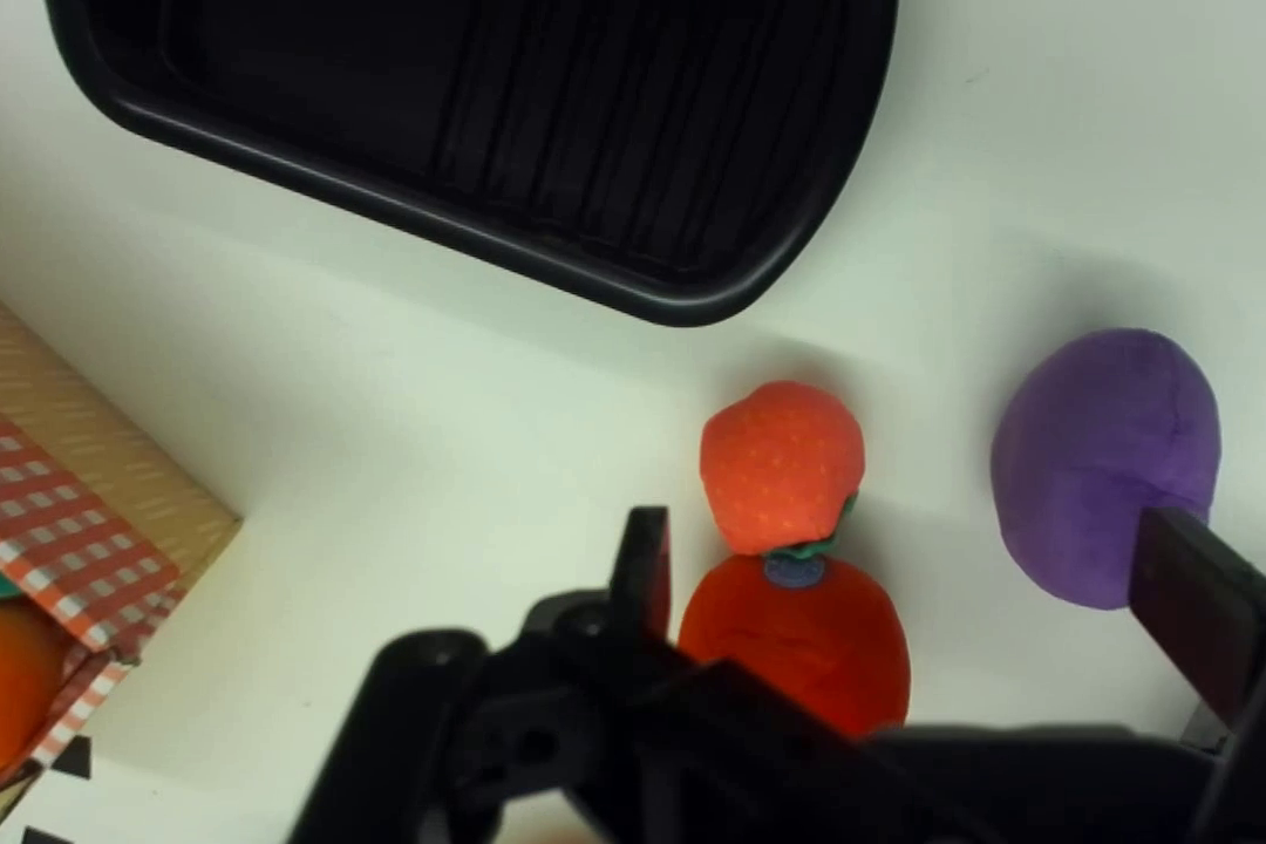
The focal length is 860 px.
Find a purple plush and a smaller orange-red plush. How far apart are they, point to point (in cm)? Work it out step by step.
Purple plush: at (1097, 463), depth ≈ 22.1 cm
Smaller orange-red plush: at (782, 463), depth ≈ 26.9 cm
Difference in the image plane ≈ 7.8 cm
Depth difference = 26.9 - 22.1 = 4.8 cm
Total distance = √(difference in the image plane² + depth difference²) = √(7.8² + 4.8²) = 9.2 cm
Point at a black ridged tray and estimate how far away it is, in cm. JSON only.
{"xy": [680, 154], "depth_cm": 28.8}
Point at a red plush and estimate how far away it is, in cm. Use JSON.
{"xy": [812, 638], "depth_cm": 25.9}
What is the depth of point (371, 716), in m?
0.10
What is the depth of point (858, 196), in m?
0.29
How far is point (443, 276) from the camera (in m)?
0.31
